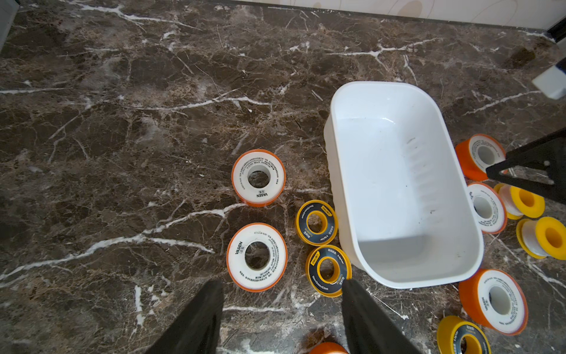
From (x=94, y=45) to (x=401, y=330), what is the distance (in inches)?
23.25

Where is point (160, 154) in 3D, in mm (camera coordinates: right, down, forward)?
(-168, -29, 277)

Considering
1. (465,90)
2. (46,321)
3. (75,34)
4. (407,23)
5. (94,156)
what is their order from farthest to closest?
(407,23)
(465,90)
(75,34)
(94,156)
(46,321)

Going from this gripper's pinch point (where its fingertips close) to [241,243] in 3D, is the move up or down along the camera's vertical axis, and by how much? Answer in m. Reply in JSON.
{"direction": "down", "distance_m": 0.024}

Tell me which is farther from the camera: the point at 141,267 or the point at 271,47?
the point at 271,47

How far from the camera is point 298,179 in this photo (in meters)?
0.293

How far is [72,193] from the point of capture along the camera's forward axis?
248 mm

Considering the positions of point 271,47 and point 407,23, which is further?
point 407,23

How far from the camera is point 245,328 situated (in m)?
0.232

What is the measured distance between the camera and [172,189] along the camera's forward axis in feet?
0.870

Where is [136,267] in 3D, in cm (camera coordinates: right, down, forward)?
(-17.1, 10.1, 23.5)

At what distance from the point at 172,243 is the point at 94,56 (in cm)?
30.1

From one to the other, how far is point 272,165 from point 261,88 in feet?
0.454

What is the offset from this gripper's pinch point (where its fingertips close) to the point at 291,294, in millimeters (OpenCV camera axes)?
(13, 88, 153)

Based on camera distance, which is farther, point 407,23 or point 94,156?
point 407,23

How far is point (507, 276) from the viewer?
0.267m

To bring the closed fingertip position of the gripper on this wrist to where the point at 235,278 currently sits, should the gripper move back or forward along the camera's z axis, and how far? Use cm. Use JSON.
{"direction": "forward", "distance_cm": 12.9}

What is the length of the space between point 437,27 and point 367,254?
0.499 metres

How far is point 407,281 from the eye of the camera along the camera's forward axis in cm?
20.8

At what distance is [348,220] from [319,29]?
358mm

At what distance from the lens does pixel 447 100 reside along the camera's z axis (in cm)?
38.0

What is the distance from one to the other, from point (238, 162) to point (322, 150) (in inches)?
5.20

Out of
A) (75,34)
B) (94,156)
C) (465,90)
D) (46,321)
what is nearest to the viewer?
(46,321)

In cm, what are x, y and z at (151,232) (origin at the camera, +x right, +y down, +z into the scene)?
(-16.1, 6.6, 24.7)

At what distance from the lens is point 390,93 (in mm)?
295

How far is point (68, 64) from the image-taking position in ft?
0.975

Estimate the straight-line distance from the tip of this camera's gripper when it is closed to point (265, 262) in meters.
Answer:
0.169
